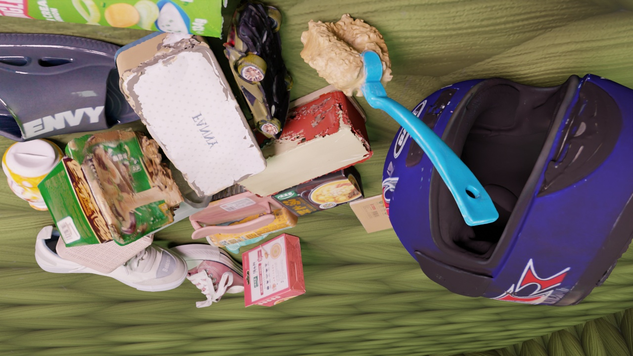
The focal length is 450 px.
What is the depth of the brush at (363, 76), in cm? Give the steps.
Opposite edges: (308, 22), (498, 213)
Physical size across the line of sight: about 21.7 cm
Size in pixels = sqrt((498 - 308)^2 + (213 - 22)^2) = 269 px
Depth = focal length * physical size / size in pixels = 450 * 21.7 / 269 = 36.3 cm
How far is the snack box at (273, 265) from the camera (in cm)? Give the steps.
Opposite edges: (273, 238), (273, 305)
Physical size across the line of sight: about 13.1 cm
Size in pixels = 305 - 238 = 67 px
Depth = focal length * physical size / size in pixels = 450 * 13.1 / 67 = 88.0 cm
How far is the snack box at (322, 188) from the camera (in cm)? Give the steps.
Opposite edges: (276, 201), (360, 174)
Physical size across the line of sight: about 12.8 cm
Size in pixels = sqrt((360 - 276)^2 + (201 - 174)^2) = 88 px
Depth = focal length * physical size / size in pixels = 450 * 12.8 / 88 = 65.5 cm
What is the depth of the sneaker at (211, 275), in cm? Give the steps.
Opposite edges: (182, 245), (209, 306)
Physical size across the line of sight: about 13.5 cm
Size in pixels = sqrt((209 - 182)^2 + (306 - 245)^2) = 67 px
Depth = focal length * physical size / size in pixels = 450 * 13.5 / 67 = 90.7 cm
